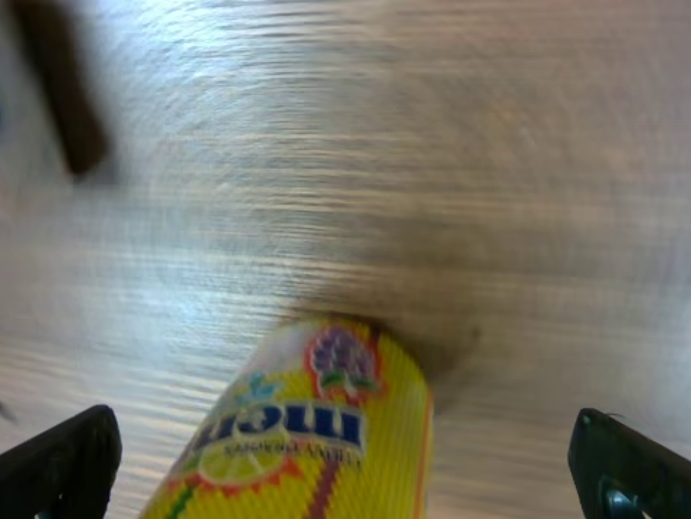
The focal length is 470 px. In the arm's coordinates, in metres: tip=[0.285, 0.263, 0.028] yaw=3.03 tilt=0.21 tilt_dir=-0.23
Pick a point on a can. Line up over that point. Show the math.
Can: pixel (310, 449)
Where the gripper would land: (344, 430)
Error right in the picture ≈ -0.004 m
Error up in the picture ≈ 0.004 m
Picture right, in the arm's axes = (cos(yaw), sin(yaw)) = (cos(3.03), sin(3.03)) = (-0.994, 0.111)
Picture up, in the arm's axes = (-sin(yaw), cos(yaw)) = (-0.111, -0.994)
Move = error right · picture right + error up · picture up = -0.004 · (-0.994, 0.111) + 0.004 · (-0.111, -0.994) = (0.004, -0.004) m
New position = tip + move = (0.285, 0.263) + (0.004, -0.004) = (0.289, 0.259) m
Length of the move = √(0.004² + (-0.004)²) = 0.006 m
Lined up before the move (within 0.02 m)? 0.006 < 0.02, so yes
